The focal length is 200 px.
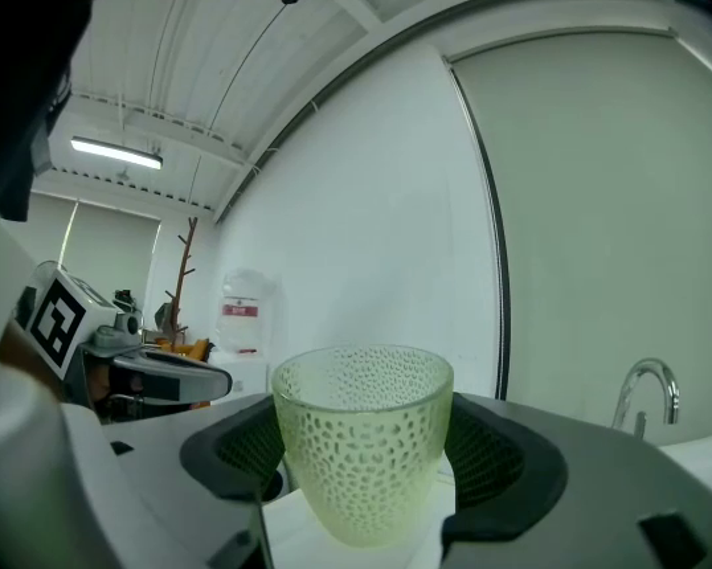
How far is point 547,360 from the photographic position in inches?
13.81

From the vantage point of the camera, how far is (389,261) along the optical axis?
58.7 centimetres

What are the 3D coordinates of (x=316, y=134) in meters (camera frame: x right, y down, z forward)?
(-0.267, -0.989, 1.149)

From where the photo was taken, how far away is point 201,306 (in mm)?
2808

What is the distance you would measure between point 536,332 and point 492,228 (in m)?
0.289

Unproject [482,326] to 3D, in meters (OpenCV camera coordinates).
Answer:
(0.274, 0.089, 0.380)

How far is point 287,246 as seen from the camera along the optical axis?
3.518ft

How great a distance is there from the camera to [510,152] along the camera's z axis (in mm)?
490

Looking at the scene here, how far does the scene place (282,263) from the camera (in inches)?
42.48

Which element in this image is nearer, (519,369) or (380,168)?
(519,369)

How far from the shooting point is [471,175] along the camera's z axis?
44.5 cm

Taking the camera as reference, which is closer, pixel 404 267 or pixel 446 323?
pixel 446 323

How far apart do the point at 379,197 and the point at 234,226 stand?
7.187 ft

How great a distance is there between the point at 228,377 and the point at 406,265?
48.4 cm

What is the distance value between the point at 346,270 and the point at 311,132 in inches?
45.74

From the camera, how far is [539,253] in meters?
0.410

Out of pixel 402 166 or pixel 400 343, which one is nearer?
pixel 400 343

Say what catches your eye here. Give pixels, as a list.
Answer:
- cup (363, 438)
